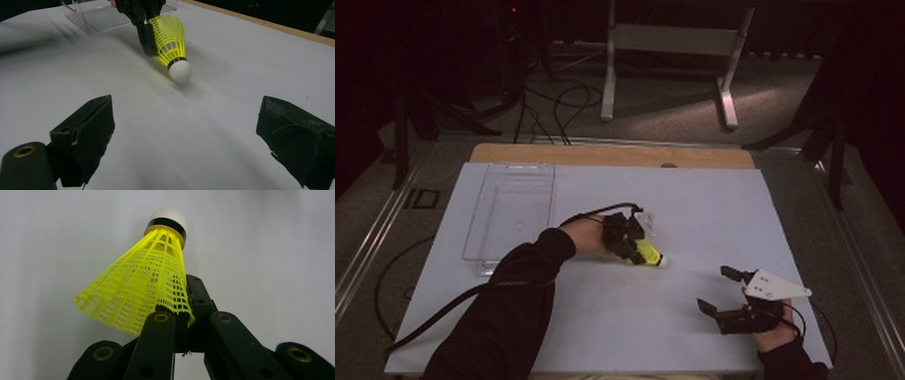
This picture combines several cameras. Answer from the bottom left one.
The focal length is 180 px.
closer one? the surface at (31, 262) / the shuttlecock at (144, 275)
Closer: the shuttlecock at (144, 275)
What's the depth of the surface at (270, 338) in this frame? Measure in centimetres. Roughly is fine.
Estimated at 15 centimetres.
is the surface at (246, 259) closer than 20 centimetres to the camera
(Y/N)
Y.
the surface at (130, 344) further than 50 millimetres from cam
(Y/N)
Y.
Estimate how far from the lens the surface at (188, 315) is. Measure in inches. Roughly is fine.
Around 3 inches.
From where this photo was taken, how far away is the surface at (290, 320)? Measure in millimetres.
Approximately 151 millimetres.
